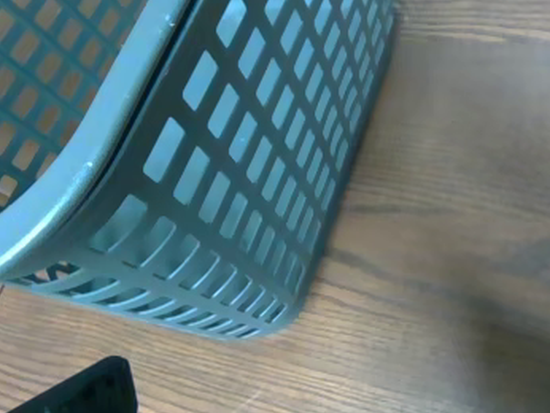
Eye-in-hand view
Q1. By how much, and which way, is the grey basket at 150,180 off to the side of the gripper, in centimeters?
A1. Around 7.8 cm left.

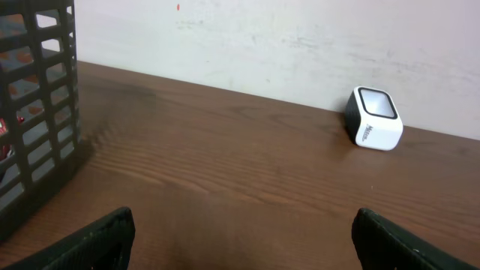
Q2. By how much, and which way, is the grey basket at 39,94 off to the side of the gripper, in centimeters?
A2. Around 17.3 cm left.

